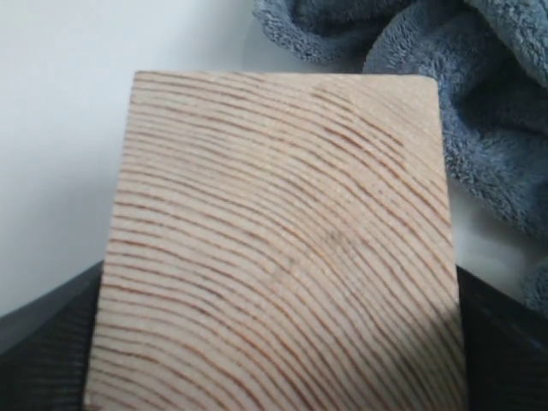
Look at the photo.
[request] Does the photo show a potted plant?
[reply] no
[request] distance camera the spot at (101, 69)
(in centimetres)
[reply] roughly 19.1 centimetres
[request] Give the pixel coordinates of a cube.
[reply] (274, 248)
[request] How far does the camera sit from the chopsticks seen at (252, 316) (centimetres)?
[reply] no chopsticks in this image
